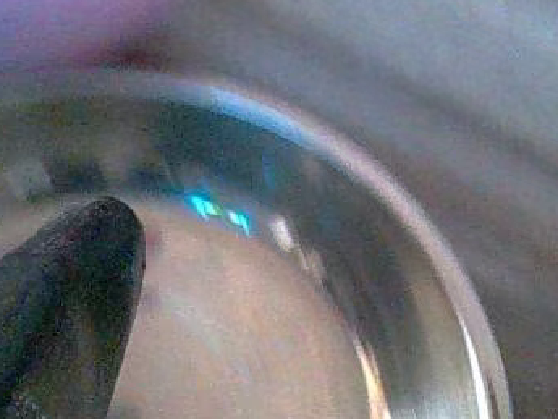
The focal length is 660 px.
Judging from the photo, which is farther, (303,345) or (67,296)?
(303,345)

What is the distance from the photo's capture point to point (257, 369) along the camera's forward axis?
13.4 cm

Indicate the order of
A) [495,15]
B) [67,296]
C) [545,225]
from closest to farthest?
[67,296] → [545,225] → [495,15]

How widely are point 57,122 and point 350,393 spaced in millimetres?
86

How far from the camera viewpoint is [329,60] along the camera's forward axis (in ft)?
0.65

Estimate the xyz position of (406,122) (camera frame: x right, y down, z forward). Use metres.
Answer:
(0.037, -0.025, 0.188)

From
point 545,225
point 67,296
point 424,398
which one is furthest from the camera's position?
point 545,225

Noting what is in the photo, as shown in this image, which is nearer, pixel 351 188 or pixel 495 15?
pixel 351 188

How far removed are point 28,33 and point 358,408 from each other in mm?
102

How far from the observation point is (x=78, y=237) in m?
0.08

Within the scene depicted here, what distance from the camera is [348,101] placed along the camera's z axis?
7.41 inches

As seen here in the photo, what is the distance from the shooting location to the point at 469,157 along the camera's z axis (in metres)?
0.18

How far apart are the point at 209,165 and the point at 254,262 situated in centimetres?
2.5

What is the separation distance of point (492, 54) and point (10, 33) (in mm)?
149

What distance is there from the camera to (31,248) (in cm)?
7.8

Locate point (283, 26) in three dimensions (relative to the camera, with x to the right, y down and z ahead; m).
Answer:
(0.001, -0.057, 0.204)

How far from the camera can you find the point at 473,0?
0.23 meters

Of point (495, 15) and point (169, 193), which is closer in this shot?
point (169, 193)

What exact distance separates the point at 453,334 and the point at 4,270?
0.282 feet

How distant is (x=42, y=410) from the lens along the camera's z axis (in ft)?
0.22

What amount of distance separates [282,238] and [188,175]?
0.03 meters

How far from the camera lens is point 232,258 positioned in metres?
0.15

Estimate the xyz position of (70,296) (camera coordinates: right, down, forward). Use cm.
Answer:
(-2.3, 0.9, 7.2)
